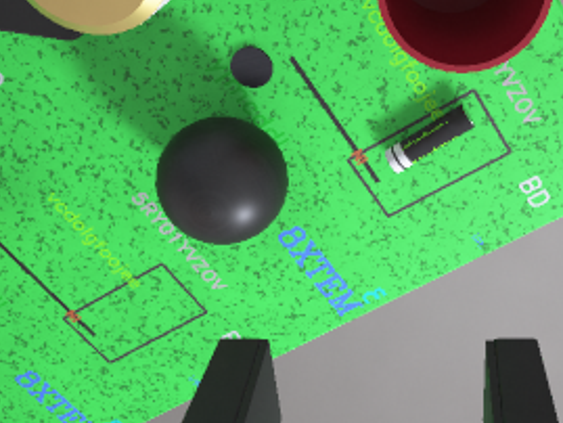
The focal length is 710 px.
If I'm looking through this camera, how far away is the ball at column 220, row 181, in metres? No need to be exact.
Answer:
0.35 metres or so.
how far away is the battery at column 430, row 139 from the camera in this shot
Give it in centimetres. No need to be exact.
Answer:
It's 37 centimetres away.
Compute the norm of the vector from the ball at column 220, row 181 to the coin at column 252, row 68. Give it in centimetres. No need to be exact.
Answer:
I'd say 7 centimetres.
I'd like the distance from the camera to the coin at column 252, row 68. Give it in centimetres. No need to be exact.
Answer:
Close to 38 centimetres.
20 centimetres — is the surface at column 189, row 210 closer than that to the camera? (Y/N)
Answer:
N
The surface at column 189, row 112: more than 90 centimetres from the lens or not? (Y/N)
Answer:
N
